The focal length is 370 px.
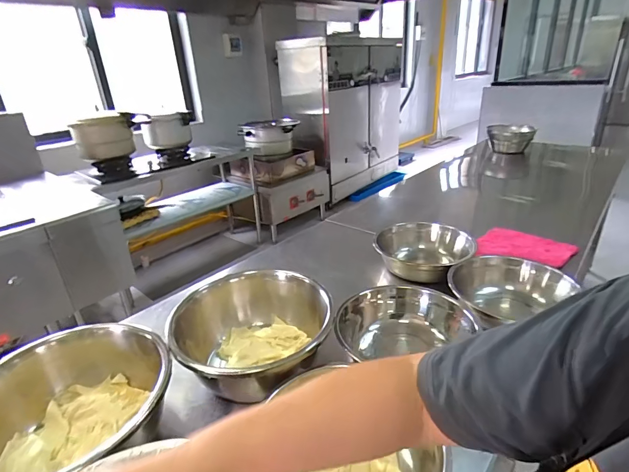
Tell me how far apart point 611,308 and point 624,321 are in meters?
0.013

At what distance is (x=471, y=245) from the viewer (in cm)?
98.7

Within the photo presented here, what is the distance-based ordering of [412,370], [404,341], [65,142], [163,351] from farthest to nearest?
[65,142]
[404,341]
[163,351]
[412,370]

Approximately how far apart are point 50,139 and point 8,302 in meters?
1.017

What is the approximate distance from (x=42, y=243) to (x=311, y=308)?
1267 mm

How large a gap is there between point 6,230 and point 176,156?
1.068 meters

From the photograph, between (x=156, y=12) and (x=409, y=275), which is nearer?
(x=409, y=275)

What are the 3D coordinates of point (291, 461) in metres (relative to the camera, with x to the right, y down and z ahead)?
(-0.019, 0.181, 0.297)

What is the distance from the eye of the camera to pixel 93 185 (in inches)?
79.42

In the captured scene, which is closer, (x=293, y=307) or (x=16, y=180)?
(x=293, y=307)

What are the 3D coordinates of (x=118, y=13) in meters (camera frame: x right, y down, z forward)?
(-1.114, -1.266, 2.110)

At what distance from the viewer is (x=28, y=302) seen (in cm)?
157.2

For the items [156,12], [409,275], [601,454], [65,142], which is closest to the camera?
[601,454]

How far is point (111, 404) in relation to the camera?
0.647 meters

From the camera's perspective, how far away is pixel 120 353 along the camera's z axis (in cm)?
67.8

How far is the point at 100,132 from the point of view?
1.908 meters

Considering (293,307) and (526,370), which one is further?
(293,307)

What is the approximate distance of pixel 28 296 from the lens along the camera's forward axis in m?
1.562

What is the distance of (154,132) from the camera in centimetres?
218.6

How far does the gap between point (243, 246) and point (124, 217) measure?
93.4 centimetres

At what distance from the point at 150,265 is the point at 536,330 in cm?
269.8

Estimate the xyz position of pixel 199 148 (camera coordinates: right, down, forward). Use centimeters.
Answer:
(-79.7, -60.9, 257.6)

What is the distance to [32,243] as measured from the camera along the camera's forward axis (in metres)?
1.469
